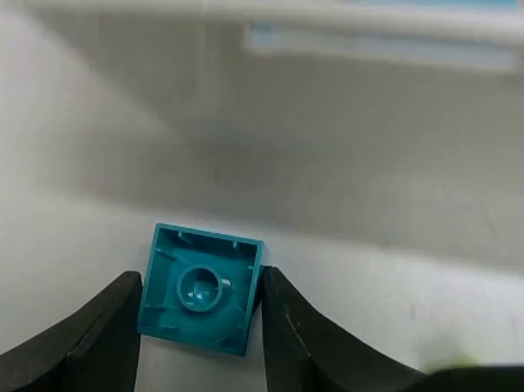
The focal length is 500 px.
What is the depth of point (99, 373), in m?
0.09
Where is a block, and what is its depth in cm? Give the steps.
Position in the image: (201, 281)
Edge pixels: (191, 344), (211, 234)
Span in the image = sqrt((211 - 191)^2 + (344 - 234)^2) = 112 px
True span: about 3.0 cm
Depth = focal length * true span / span in the image = 500 * 3.0 / 112 = 13.4 cm
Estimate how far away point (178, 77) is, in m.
0.12
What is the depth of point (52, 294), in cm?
16.8
